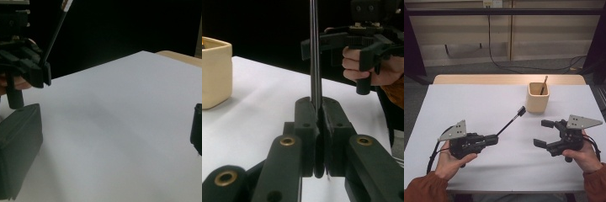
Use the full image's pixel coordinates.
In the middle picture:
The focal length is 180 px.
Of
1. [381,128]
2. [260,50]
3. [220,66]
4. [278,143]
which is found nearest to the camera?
[278,143]

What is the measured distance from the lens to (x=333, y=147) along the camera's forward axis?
77 mm

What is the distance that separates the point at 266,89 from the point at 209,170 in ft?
0.821

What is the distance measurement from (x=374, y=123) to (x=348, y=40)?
202 millimetres

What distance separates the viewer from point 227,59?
0.320 meters

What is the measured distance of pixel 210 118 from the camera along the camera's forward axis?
0.993ft

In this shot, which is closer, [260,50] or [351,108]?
[351,108]

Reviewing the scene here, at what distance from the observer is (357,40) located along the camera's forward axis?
0.858 feet

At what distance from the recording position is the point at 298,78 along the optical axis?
0.541 meters

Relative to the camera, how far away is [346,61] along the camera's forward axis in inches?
11.34

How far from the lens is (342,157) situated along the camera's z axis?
0.078 m

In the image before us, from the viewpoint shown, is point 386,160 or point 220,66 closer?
point 386,160

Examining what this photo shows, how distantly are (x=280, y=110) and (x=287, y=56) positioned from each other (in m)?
0.678

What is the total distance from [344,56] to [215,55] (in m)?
0.207

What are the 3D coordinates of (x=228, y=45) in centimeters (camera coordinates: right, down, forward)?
(-13.3, -10.0, 32.0)

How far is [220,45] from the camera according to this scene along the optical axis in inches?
13.07

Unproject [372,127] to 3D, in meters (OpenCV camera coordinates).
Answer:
(0.140, 0.054, 0.372)

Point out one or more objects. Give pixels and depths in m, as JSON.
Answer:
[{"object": "thin dark stick", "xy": [313, 50], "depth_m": 0.155}]
